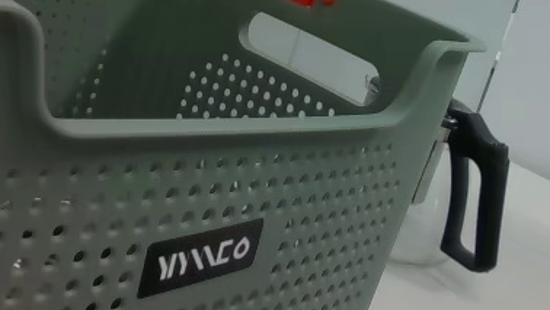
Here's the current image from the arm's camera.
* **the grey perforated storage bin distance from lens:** 278 mm.
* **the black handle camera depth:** 619 mm.
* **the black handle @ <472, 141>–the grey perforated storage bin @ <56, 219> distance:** 393 mm.
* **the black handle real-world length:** 108 mm.
